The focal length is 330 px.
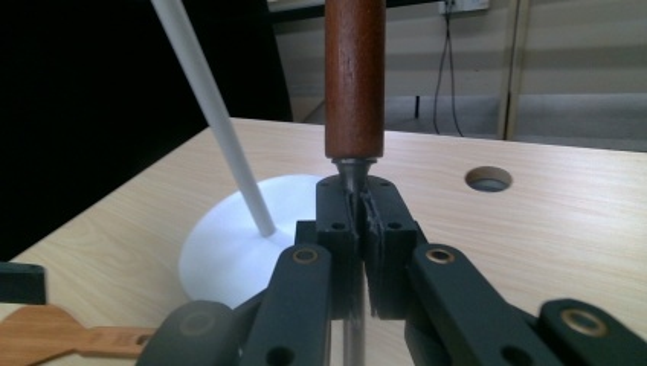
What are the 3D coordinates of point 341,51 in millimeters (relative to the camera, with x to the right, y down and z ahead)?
(5, -38, 95)

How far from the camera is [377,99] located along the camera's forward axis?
99 millimetres

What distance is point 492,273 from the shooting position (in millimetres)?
278

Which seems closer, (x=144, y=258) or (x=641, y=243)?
(x=641, y=243)

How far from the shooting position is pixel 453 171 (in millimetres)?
394

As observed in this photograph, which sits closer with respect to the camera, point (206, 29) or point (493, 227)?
point (493, 227)

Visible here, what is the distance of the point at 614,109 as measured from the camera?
1381mm

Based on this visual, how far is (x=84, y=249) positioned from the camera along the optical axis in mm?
437

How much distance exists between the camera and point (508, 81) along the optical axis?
4.149 ft

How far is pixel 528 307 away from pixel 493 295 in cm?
23.7

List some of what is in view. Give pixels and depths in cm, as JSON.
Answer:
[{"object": "wooden utensil", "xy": [61, 336], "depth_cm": 31.8}, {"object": "wooden handle", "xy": [354, 75], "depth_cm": 9.5}]

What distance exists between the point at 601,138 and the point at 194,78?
5.178 feet

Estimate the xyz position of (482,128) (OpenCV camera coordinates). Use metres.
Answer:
(0.758, -0.259, 1.557)

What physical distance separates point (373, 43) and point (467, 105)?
185.1 cm

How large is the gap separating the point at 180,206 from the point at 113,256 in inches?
4.01

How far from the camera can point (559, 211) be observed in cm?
31.3

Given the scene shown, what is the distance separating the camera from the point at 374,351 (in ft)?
0.815

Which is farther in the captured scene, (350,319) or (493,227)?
(493,227)
